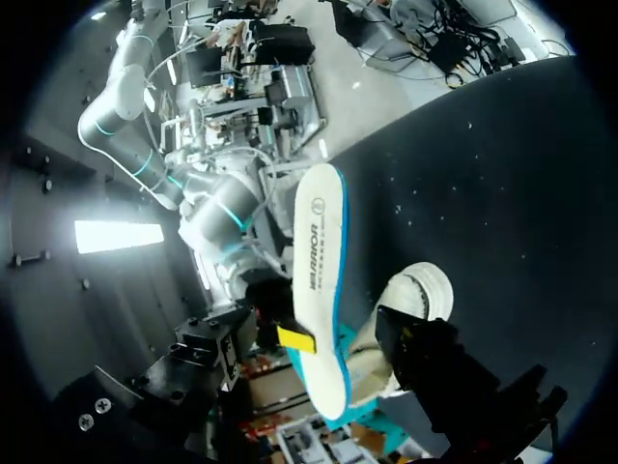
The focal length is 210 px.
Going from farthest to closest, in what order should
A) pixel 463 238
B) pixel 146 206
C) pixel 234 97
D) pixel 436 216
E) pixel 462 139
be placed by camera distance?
pixel 146 206 → pixel 234 97 → pixel 436 216 → pixel 463 238 → pixel 462 139

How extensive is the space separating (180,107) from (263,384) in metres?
6.38

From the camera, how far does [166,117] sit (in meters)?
3.15

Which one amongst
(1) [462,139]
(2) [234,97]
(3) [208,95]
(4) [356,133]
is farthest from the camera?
(3) [208,95]

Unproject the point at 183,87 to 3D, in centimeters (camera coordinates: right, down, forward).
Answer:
(-337.3, -386.0, 333.9)

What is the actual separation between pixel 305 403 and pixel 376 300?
9.731ft

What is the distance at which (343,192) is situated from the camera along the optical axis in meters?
0.12

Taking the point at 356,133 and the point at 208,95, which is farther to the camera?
the point at 208,95

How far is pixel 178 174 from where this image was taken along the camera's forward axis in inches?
19.99

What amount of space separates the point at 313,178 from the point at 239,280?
0.656 ft

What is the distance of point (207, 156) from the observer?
5.387ft

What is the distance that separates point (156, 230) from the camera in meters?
2.68

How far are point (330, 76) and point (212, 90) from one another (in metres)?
3.08

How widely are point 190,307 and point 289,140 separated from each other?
4586mm

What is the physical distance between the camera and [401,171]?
0.22 metres

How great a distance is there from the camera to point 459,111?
0.12 metres

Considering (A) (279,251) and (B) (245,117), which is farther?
(B) (245,117)

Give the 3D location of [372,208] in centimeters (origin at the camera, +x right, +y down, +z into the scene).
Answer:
(8.5, -4.4, 29.3)

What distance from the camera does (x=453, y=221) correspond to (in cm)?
17.1

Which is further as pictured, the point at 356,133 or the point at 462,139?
the point at 356,133

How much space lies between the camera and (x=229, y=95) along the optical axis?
175.6 cm

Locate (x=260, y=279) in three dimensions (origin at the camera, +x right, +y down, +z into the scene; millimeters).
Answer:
(-74, 57, 267)

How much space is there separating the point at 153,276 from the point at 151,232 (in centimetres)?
116.2
